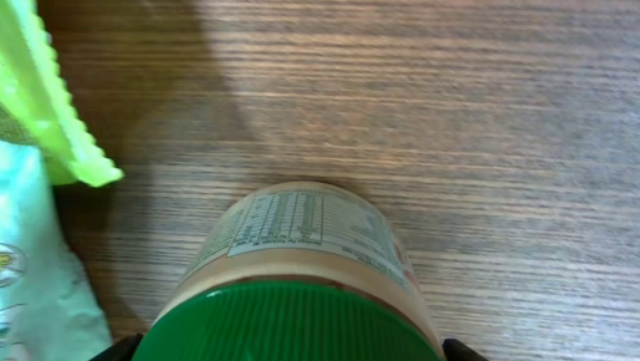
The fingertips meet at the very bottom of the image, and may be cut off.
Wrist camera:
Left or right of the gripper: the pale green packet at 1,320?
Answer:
Left.
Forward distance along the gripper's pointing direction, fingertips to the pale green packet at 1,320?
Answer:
15 mm.
